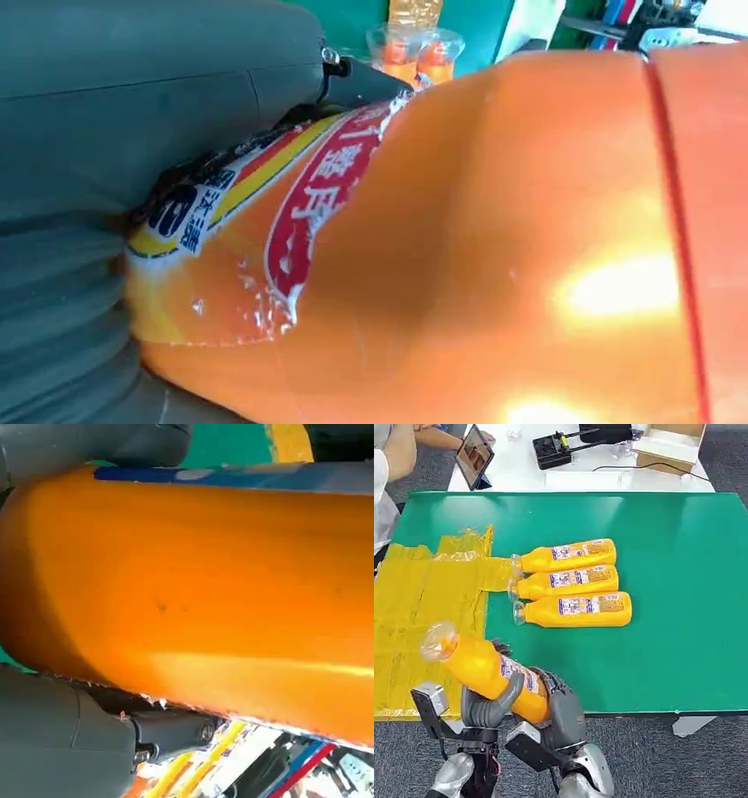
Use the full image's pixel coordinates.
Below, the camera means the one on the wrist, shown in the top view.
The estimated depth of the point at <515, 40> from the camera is 93.8 centimeters.
